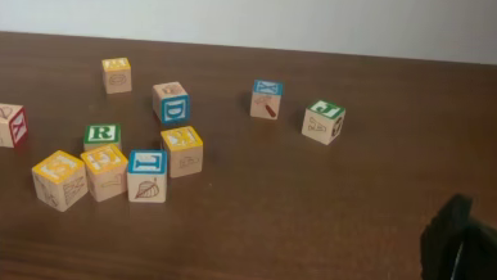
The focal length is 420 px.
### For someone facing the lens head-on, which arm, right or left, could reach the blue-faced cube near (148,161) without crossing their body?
Right

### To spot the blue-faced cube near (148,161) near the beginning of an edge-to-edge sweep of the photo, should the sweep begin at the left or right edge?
Left

